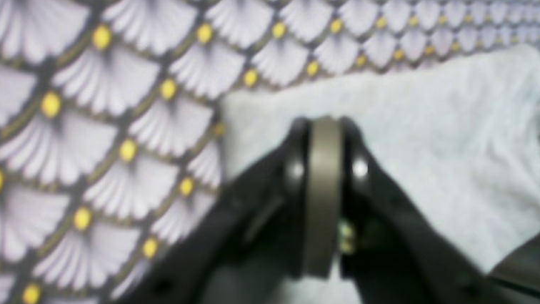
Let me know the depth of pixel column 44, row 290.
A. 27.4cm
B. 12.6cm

B. 12.6cm

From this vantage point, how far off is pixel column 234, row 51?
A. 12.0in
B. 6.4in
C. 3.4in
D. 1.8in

B. 6.4in

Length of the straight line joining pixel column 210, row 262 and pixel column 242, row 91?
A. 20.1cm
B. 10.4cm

B. 10.4cm

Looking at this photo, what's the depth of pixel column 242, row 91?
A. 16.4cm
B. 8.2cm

A. 16.4cm

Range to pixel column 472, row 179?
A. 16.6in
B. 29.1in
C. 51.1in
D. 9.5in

D. 9.5in

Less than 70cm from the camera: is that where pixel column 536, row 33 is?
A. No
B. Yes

B. Yes

